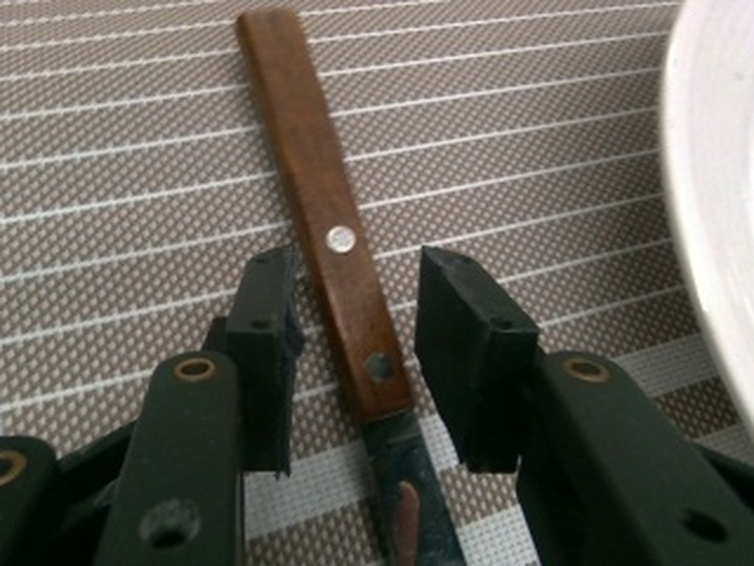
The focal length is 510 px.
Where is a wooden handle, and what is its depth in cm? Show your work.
Location: (269, 31)
Edge pixels: (295, 221), (353, 203)
Size in pixels = sqrt((353 - 295)^2 + (221 - 203)^2) = 61 px
Real size: about 1.4 cm
Distance from the camera = focal length * real size / size in pixels = 510 * 1.4 / 61 = 11.7 cm
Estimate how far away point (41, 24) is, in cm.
13.2
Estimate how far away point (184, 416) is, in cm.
6.3
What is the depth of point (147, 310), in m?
0.109
